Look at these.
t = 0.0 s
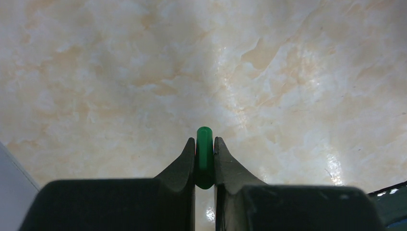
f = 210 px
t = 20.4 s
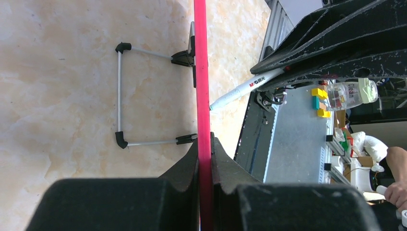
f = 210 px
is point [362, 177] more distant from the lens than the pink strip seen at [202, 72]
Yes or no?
Yes

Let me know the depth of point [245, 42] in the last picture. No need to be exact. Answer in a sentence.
Point [245, 42] in the last picture is at a depth of 56cm.

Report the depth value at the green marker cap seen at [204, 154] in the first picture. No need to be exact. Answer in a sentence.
The green marker cap seen at [204, 154] in the first picture appears at a camera distance of 13cm.

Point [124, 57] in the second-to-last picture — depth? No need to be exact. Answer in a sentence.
In camera coordinates, point [124, 57] in the second-to-last picture has a depth of 22cm.

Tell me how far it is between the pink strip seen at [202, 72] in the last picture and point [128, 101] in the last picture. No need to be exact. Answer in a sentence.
The direct distance between the pink strip seen at [202, 72] in the last picture and point [128, 101] in the last picture works out to 24cm.

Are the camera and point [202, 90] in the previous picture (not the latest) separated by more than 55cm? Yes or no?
No

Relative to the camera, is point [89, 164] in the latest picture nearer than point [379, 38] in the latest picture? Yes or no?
No

